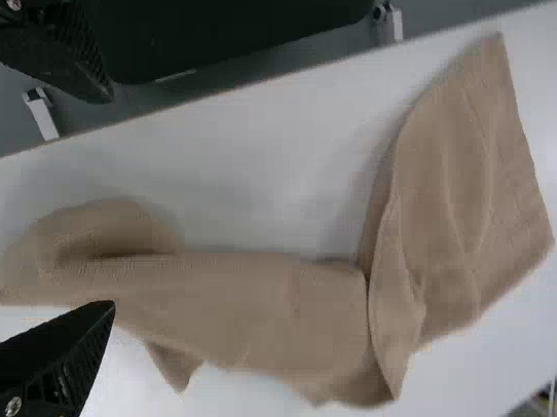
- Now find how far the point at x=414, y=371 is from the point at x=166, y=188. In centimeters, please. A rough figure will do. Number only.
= 41
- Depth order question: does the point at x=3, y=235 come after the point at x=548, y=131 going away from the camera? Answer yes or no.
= no
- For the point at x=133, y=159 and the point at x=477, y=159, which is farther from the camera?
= point at x=477, y=159
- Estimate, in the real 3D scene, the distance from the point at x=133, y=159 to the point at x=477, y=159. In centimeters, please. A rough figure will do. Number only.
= 35
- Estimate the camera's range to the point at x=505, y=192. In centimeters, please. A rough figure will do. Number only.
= 49
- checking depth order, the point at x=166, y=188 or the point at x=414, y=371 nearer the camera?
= point at x=166, y=188
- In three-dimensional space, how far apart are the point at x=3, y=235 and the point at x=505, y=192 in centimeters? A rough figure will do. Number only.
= 51
